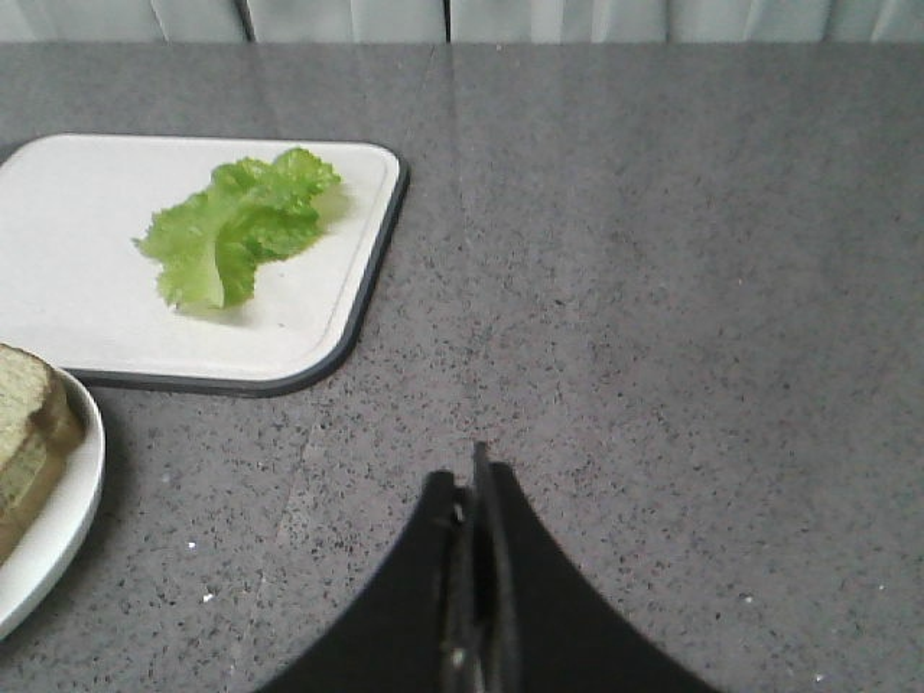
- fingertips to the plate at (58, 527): Left: 7 inches; down: 5 inches; forward: 7 inches.
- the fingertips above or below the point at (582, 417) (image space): Below.
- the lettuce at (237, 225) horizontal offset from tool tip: Left: 6 inches.
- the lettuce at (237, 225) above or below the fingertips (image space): Above.
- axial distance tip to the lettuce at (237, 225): 14 inches.
